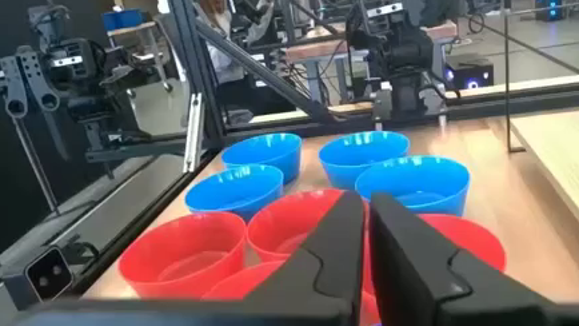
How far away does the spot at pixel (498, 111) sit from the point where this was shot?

The spot at pixel (498, 111) sits about 65.1 centimetres away.

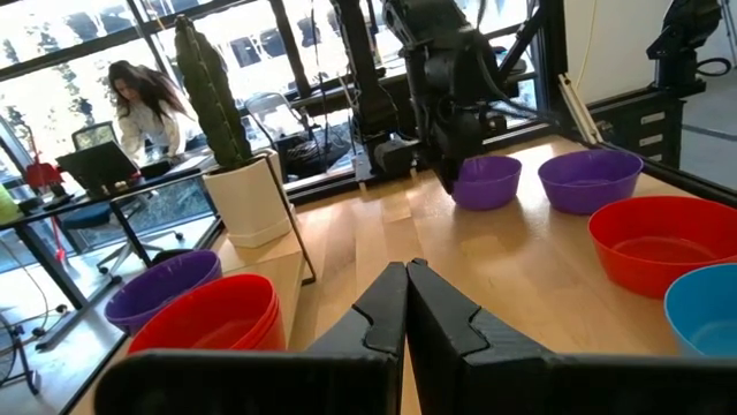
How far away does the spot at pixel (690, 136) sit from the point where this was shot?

The spot at pixel (690, 136) sits about 229.4 centimetres away.

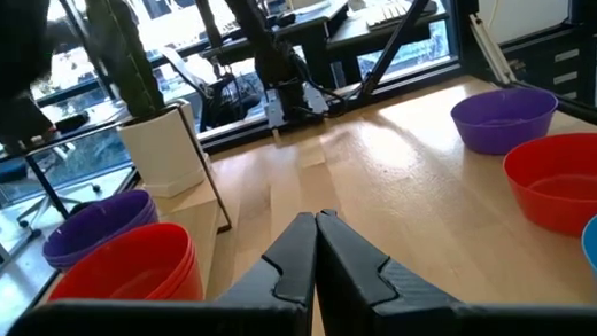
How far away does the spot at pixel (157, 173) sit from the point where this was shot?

The spot at pixel (157, 173) sits about 62.3 centimetres away.

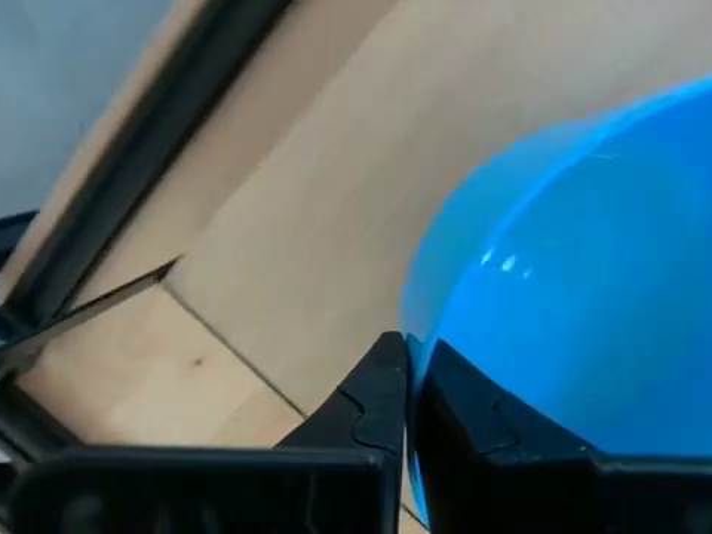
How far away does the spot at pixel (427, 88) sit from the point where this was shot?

The spot at pixel (427, 88) sits about 15.7 centimetres away.

